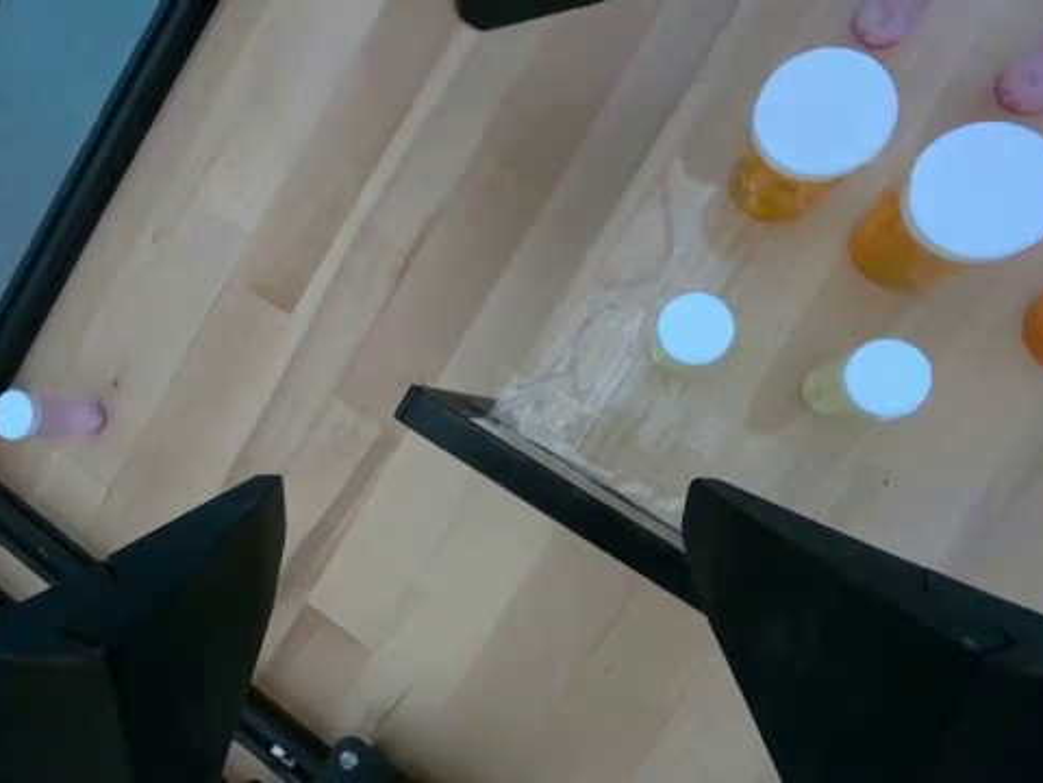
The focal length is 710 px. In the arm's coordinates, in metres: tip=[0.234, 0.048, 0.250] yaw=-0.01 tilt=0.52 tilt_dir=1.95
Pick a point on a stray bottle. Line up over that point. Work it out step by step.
Stray bottle: at (826, 112)
Where the gripper would land: (523, 507)
Offset right in the picture ≈ 0.104 m
Offset up in the picture ≈ 0.134 m
Picture right, in the arm's axes = (cos(yaw), sin(yaw)) = (cos(-0.01), sin(-0.01)) = (1.000, -0.010)
Picture up, in the arm's axes = (-sin(yaw), cos(yaw)) = (0.010, 1.000)
Move = offset right * picture right + offset up * picture up = 0.104 * (1.000, -0.010) + 0.134 * (0.010, 1.000) = (0.105, 0.133) m
New position = tip + move = (0.234, 0.048) + (0.105, 0.133) = (0.339, 0.181) m
Distance to move = sqrt(0.105^2 + 0.133^2) = 0.169 m
Lined up before moving (within 0.02 m)? 0.169 >= 0.02, so no
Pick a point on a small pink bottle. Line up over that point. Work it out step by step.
Small pink bottle: at (33, 414)
Where the gripper would land: (523, 507)
Offset right in the picture ≈ -0.266 m
Offset up in the picture ≈ 0.043 m
Picture right, in the arm's axes = (cos(yaw), sin(yaw)) = (cos(-0.01), sin(-0.01)) = (1.000, -0.010)
Picture up, in the arm's axes = (-sin(yaw), cos(yaw)) = (0.010, 1.000)
Move = offset right * picture right + offset up * picture up = -0.266 * (1.000, -0.010) + 0.043 * (0.010, 1.000) = (-0.266, 0.046) m
New position = tip + move = (0.234, 0.048) + (-0.266, 0.046) = (-0.032, 0.094) m
Distance to move = sqrt((-0.266)^2 + 0.046^2) = 0.270 m
Lined up before moving (within 0.02 m)? 0.270 >= 0.02, so no
